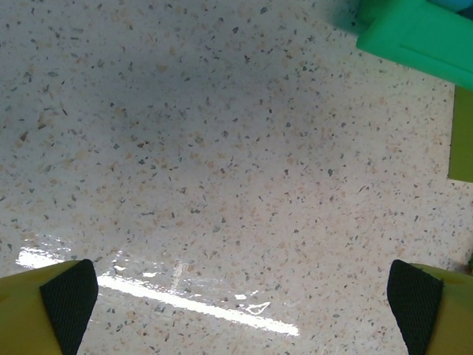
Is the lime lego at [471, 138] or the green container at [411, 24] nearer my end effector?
the green container

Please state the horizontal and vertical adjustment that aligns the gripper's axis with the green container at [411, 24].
0.075 m right / 0.067 m up

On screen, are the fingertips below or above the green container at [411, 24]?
below

